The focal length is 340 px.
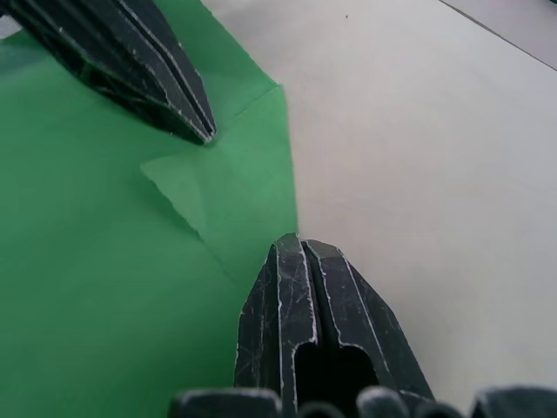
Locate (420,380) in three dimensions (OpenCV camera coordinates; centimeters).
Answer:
(2.4, 2.9, 5.6)

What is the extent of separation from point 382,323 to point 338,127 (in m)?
0.100

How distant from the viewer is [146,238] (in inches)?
3.76

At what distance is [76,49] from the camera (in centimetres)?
9.3

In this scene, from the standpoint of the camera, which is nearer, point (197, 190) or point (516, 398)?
point (516, 398)

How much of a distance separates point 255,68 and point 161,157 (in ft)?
0.218

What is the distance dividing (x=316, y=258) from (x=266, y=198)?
0.039m

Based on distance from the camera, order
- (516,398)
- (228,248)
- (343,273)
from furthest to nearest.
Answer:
(228,248)
(343,273)
(516,398)

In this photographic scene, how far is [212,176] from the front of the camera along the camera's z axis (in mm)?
109

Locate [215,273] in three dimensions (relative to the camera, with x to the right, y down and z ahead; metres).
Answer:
(-0.018, 0.019, 0.095)

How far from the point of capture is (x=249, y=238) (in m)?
0.103

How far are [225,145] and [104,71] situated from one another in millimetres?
42

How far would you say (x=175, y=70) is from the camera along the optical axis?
10.2 centimetres

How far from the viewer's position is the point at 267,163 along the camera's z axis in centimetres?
11.8

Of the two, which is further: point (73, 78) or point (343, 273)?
point (73, 78)

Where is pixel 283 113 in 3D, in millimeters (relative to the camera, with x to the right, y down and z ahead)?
(2, -39, 141)

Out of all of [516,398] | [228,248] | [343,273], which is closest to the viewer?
[516,398]

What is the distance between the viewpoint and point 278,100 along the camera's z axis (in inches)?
5.66

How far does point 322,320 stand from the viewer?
6.3 cm

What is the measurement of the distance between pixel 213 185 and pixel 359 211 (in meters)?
0.055

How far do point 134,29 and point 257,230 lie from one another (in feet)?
0.223

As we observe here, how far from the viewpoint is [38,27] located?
96mm

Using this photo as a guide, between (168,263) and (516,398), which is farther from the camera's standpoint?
(168,263)
